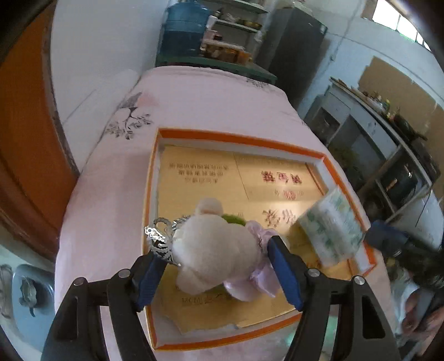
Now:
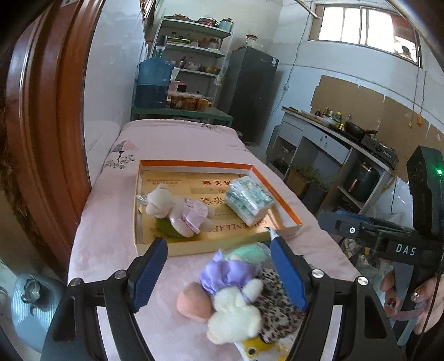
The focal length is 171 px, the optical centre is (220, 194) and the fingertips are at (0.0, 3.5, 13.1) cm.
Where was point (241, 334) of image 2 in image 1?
out of view
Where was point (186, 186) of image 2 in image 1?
[237, 182]
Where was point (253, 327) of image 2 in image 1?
out of view
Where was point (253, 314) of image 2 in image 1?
out of view
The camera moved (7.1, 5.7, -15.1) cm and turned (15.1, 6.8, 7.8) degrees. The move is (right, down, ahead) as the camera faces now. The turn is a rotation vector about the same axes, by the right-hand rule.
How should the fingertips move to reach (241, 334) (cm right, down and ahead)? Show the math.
In image 1: out of view, so can't triangulate
Depth by eye ≈ 11.5 cm
Right of the camera ≈ 1.9 cm
Down from the camera ≈ 12.8 cm
Offset = (right, down, depth) - fingertips = (1.9, 12.8, 11.5) - (0.0, 3.5, 13.1) = (1.9, 9.3, -1.6) cm
Between the fingers? no
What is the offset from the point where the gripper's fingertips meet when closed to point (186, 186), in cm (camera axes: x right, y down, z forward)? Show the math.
In image 1: (237, 182)
Lens distortion: small
With the camera's turn undone = (237, 182) rotated by (-15.1, -6.8, -7.8) degrees = (218, 227)
Disparity in y = 227 - 186 = 41 px
Pixels from centre = 227 - 194 = 33 px
Depth = (focal length × move down - pixels from centre × move ahead) / disparity = (171 × 5.7 - 33 × (-15.1)) / 41 = (974.7 - (-498.3)) / 41 = 1473 / 41 = 35.9 cm
Right of the camera ≈ -7.3 cm
Down from the camera ≈ -1.7 cm
Offset = (right, down, depth) - fingertips = (-7.3, -1.7, 35.9) - (0.0, 3.5, 13.1) = (-7.3, -5.2, 22.8) cm
Between the fingers? no
